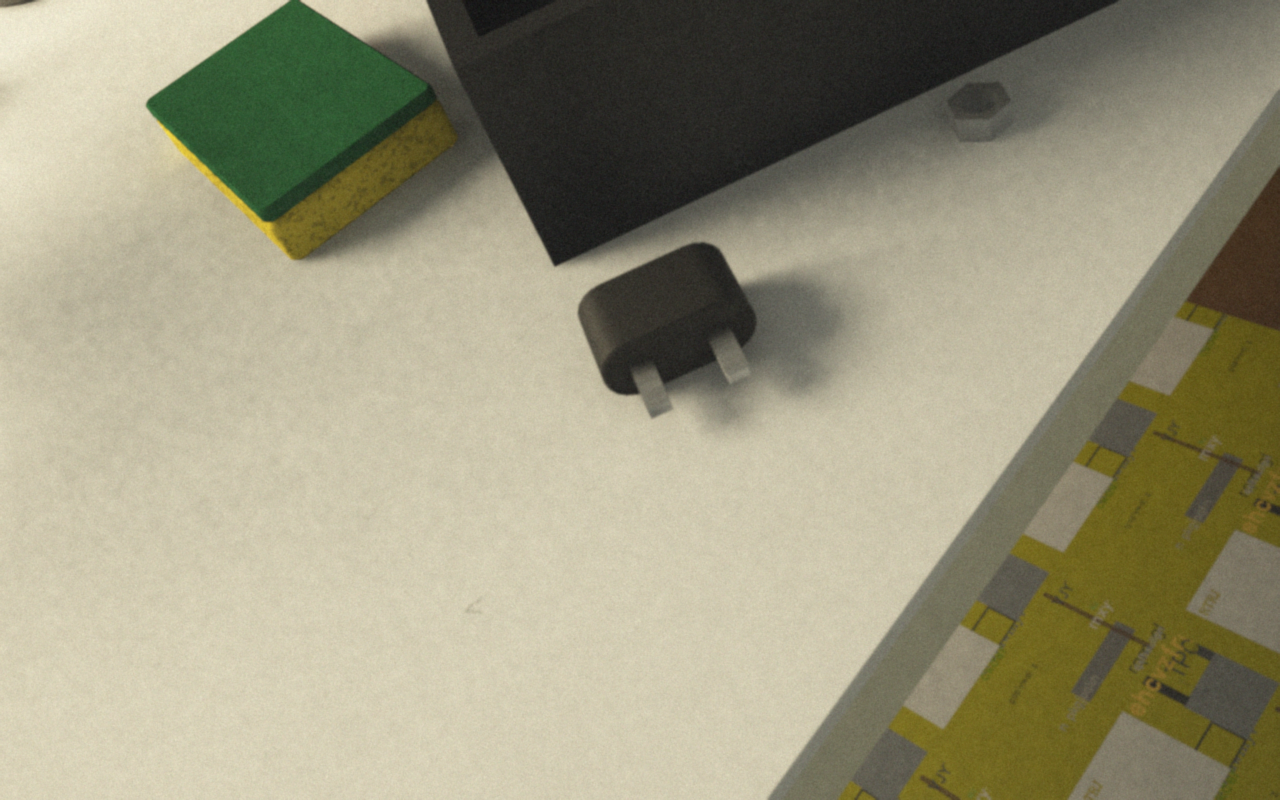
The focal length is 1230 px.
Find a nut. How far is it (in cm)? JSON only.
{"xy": [984, 103], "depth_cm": 35.9}
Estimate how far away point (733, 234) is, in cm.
36.1
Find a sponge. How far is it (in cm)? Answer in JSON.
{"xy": [303, 125], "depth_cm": 42.3}
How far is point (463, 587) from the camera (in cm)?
31.1
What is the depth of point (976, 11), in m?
0.360
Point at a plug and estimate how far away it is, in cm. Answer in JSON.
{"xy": [668, 323], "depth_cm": 31.8}
